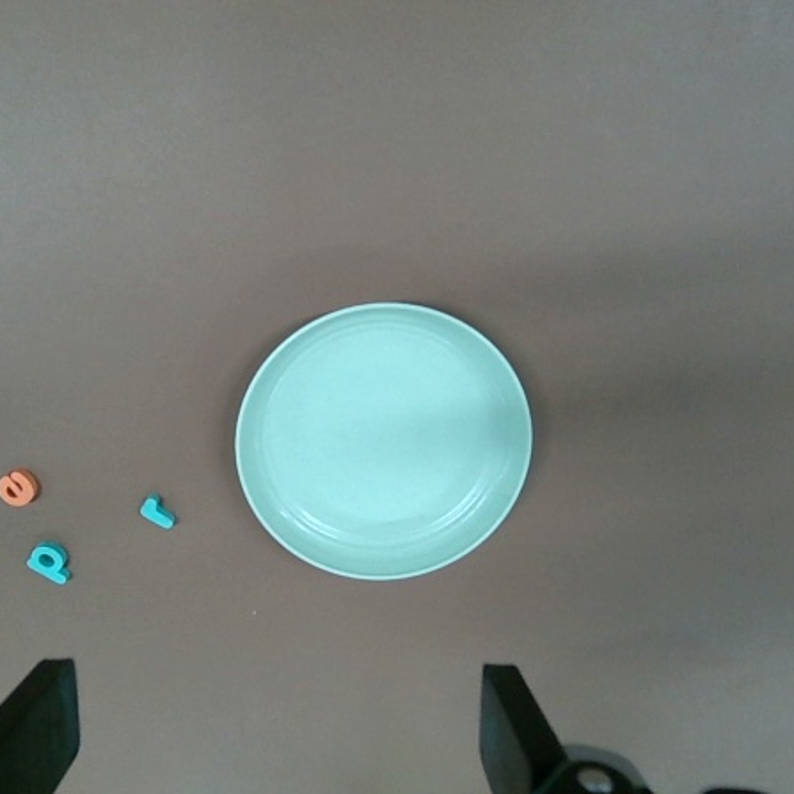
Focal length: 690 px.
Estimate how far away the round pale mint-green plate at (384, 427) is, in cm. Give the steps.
Actual size ≈ 19.7 cm
Edge pixels: (237, 442), (530, 442)
Size in the image = 530 − 237 = 293 px
Depth = focal length × actual size ÷ size in the image = 690 × 19.7 ÷ 293 = 46.4 cm
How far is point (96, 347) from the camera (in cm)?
46.5
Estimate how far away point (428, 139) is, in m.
0.42
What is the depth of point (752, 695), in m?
0.56
